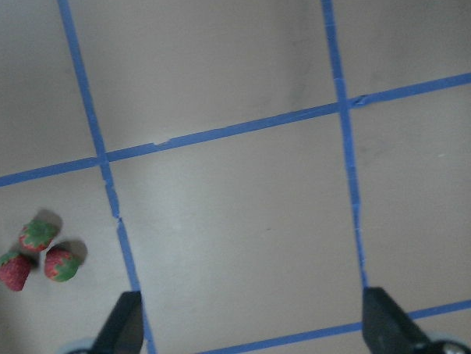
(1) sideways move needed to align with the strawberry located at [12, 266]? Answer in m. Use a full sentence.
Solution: The lateral move that lines the hand up with the strawberry located at [12, 266] is 0.223 m left.
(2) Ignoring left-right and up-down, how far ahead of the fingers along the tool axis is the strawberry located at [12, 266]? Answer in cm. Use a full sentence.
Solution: The forward offset of the strawberry located at [12, 266] from the gripper's fingertips along the gripper's pointing direction is 19.2 cm.
